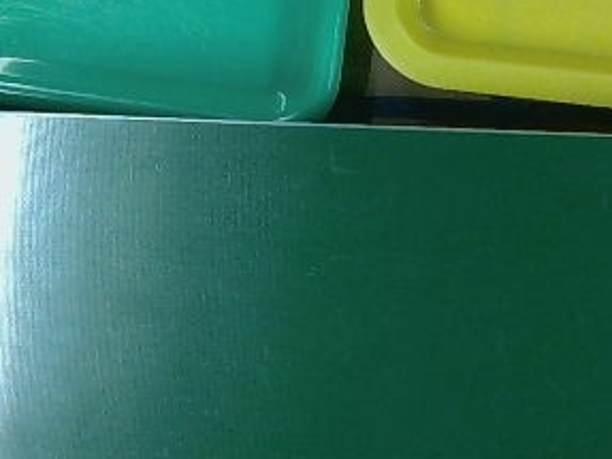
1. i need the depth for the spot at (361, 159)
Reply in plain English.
The spot at (361, 159) lies at roughly 0.385 m from the camera.
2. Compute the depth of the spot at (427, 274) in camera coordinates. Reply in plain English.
Seen from the camera, the spot at (427, 274) lies at a depth of 0.387 m.
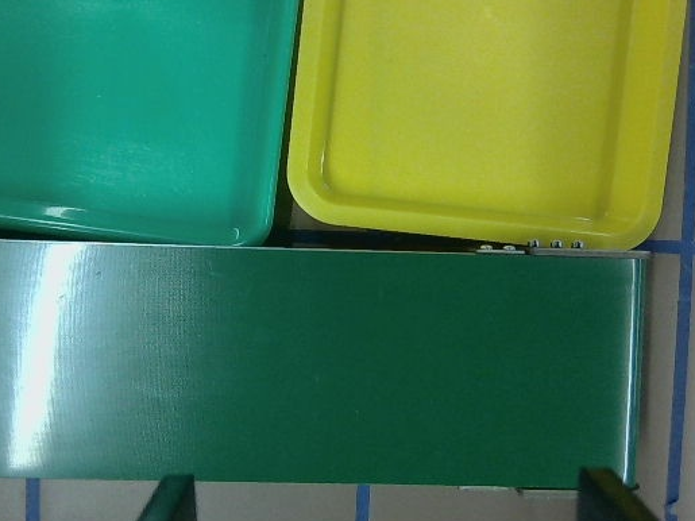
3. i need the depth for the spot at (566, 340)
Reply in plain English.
The spot at (566, 340) lies at roughly 0.400 m from the camera.
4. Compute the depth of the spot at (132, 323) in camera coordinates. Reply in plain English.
Seen from the camera, the spot at (132, 323) lies at a depth of 0.390 m.
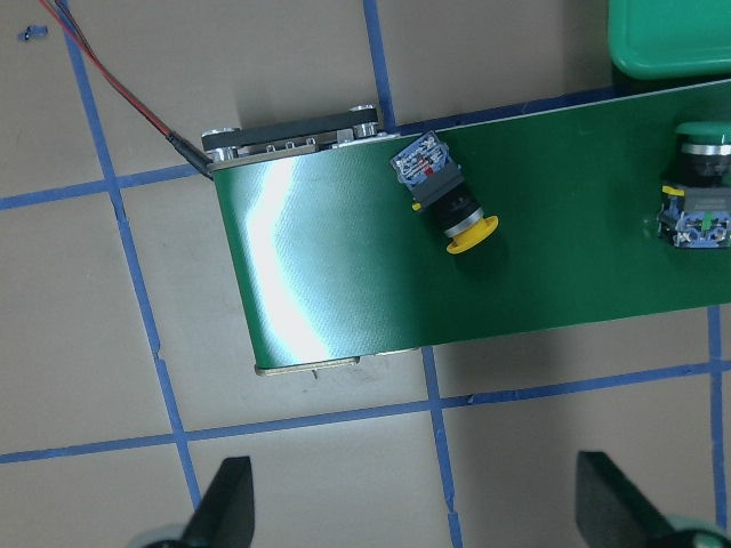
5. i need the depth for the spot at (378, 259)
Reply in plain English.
The spot at (378, 259) lies at roughly 0.373 m from the camera.
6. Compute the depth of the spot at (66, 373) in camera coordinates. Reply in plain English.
Seen from the camera, the spot at (66, 373) lies at a depth of 0.489 m.
